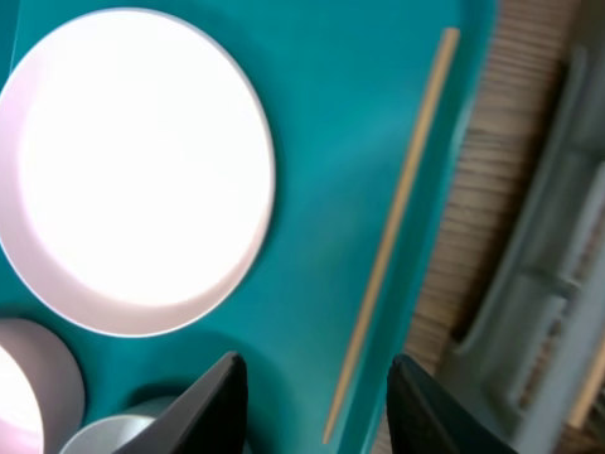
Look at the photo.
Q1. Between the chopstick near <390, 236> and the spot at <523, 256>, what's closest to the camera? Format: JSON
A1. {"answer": "spot at <523, 256>"}

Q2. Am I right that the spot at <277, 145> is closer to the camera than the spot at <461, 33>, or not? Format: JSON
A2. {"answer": false}

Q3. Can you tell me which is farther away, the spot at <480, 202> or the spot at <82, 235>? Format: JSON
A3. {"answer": "spot at <82, 235>"}

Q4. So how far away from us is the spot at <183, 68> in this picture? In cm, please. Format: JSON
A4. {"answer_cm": 23.6}

